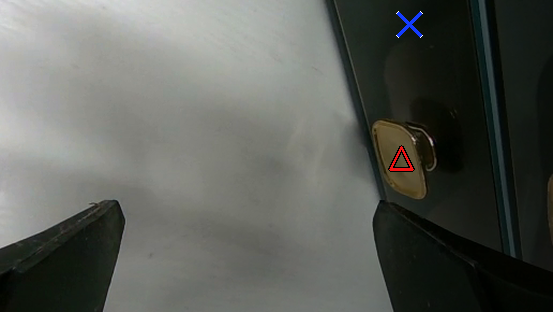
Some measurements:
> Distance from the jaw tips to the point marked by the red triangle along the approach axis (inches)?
1.6
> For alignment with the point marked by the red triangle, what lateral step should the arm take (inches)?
right: 2.8
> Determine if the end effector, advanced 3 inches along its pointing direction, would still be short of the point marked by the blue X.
No
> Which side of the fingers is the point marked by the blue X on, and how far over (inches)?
right: 2.5
